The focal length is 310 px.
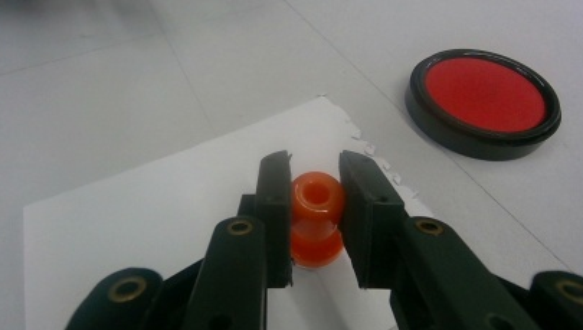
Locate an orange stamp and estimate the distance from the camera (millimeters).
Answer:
(315, 219), 86 millimeters

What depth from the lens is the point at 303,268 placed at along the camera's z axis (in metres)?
0.109

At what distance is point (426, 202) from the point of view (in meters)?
0.132

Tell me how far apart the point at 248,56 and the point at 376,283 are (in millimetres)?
159

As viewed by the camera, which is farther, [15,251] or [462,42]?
[462,42]

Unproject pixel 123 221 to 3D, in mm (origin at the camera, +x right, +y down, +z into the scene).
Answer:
(-68, 23, 126)

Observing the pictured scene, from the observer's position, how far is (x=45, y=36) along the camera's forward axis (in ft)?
0.670

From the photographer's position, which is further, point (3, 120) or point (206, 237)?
point (3, 120)

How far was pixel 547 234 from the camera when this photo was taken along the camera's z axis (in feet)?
0.406

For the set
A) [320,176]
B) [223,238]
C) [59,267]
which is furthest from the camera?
[59,267]

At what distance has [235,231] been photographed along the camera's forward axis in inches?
2.61

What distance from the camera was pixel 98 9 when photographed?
22.5 cm

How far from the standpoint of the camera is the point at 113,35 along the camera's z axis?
0.676 ft

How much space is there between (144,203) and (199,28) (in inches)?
5.36

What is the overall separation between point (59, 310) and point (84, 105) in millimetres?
106

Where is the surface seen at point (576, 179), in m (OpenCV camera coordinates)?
(0.126, 0.006, 0.139)

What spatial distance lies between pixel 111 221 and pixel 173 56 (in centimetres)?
11.2

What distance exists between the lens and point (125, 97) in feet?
0.558
